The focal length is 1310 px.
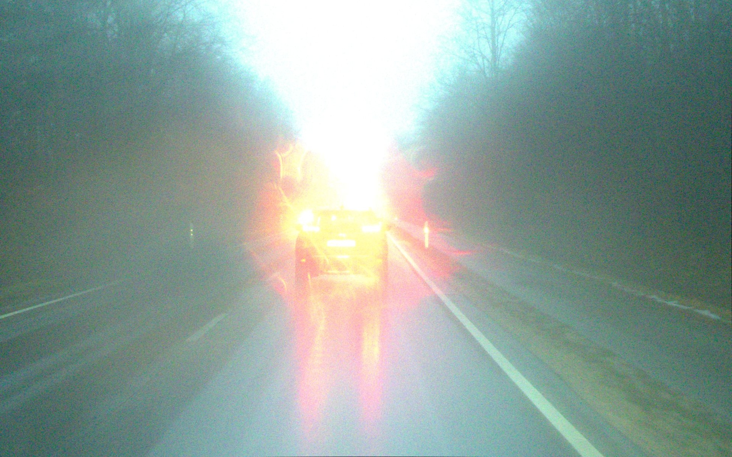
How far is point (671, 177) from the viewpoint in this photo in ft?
143

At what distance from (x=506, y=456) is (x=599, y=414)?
2.30 metres

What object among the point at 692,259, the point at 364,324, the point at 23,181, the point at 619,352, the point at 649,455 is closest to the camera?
the point at 649,455

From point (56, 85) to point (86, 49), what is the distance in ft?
7.79

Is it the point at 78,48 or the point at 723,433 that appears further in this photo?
the point at 78,48

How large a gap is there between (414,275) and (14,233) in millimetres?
18781

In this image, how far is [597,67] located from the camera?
4608 cm

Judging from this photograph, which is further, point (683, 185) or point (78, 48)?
point (78, 48)

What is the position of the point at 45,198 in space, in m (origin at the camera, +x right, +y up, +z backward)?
(-10.43, 0.83, -42.79)

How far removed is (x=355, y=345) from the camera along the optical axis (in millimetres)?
23354

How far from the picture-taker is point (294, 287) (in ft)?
76.9

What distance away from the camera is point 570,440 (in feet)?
29.2

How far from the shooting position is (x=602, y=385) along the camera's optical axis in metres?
11.5

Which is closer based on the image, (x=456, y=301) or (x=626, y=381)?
(x=626, y=381)

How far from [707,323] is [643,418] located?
945cm

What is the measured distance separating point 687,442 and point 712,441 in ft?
0.96

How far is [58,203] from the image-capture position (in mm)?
43014

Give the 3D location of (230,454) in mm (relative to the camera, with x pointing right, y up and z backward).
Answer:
(-790, -1363, -7770)

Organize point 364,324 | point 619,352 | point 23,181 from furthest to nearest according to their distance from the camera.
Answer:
point 23,181 > point 364,324 > point 619,352

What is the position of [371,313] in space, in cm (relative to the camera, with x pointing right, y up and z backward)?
(13, -160, -2340)

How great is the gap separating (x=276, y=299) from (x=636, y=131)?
26.0m

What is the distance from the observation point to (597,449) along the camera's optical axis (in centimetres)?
824

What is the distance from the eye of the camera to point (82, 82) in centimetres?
6594
